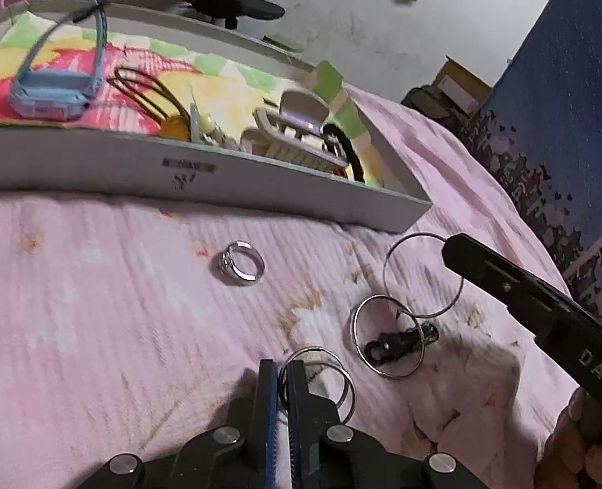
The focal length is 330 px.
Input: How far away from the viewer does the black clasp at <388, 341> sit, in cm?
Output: 14.9 centimeters
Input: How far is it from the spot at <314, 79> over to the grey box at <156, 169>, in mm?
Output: 292 millimeters
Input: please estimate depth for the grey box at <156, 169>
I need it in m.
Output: 0.125 meters
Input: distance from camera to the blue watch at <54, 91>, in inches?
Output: 5.0 inches
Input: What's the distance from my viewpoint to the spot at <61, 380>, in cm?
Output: 6.6 centimeters
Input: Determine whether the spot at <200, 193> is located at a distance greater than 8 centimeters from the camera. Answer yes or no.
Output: yes
